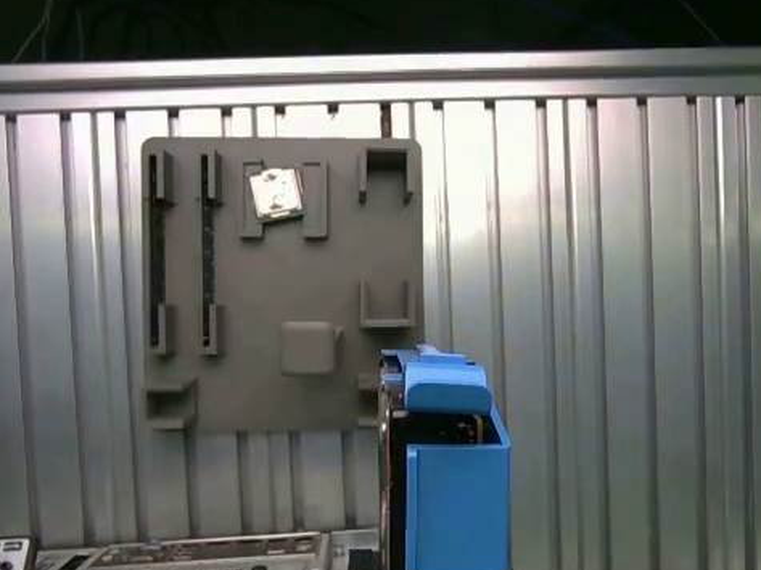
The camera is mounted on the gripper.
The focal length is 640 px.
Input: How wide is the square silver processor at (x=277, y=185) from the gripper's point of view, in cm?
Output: 3.5 centimetres.
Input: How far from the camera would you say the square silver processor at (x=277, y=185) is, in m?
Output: 0.460 metres.
